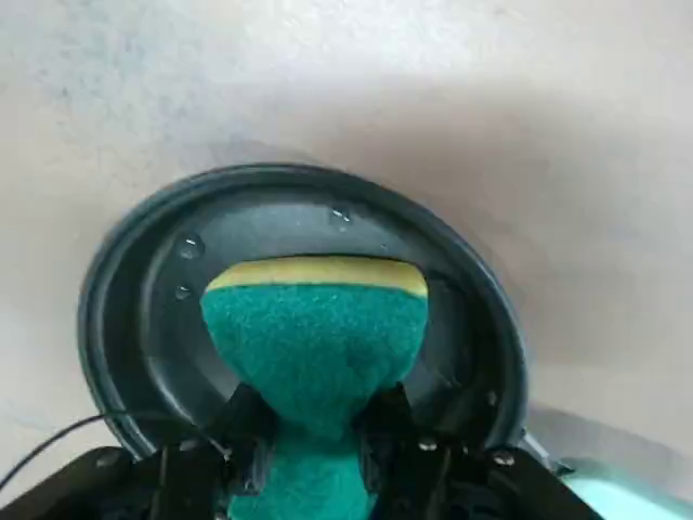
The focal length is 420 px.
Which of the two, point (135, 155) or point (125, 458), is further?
point (135, 155)

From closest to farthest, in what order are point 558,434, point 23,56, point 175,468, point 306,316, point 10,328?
1. point 175,468
2. point 306,316
3. point 23,56
4. point 558,434
5. point 10,328

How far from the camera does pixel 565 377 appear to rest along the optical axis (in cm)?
16.3

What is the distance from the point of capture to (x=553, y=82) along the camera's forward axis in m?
0.13

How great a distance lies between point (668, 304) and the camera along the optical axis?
146mm

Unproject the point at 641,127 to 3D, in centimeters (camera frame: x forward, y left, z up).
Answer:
(12.7, -8.9, 4.2)

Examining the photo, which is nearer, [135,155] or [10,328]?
[135,155]

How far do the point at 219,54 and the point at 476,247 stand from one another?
0.11 metres

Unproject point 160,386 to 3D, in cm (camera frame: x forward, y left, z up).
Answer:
(18.7, 8.5, -5.5)

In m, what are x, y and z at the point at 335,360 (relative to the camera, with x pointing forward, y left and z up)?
(0.126, 0.004, -0.029)

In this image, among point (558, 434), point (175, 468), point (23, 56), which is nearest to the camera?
point (175, 468)

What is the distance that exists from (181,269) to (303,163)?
6.6cm

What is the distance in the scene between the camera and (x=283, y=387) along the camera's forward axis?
126 millimetres

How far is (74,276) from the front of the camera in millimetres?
181

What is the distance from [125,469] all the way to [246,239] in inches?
3.46

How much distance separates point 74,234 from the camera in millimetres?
173

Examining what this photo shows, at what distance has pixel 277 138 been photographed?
145 millimetres

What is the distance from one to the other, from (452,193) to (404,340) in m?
0.05

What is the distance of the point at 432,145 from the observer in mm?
139

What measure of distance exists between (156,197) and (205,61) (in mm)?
50

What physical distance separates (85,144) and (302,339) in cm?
11.4

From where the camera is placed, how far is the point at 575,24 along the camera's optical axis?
12.0 centimetres
